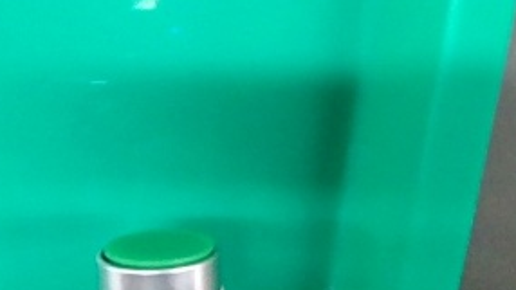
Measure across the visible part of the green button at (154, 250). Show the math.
Actual size ~ 2.4 cm
Opposite edges: (103, 250), (213, 250)
Apparent size = 213 - 103 = 110 px
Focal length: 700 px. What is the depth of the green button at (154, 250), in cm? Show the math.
Distance from the camera = focal length * actual size / apparent size = 700 * 2.4 / 110 = 15.3 cm
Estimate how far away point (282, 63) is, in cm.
17.7
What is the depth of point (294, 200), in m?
0.188
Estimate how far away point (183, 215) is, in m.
0.189
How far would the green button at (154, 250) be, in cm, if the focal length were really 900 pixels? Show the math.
Distance from the camera = focal length * actual size / apparent size = 900 * 2.4 / 110 = 19.6 cm
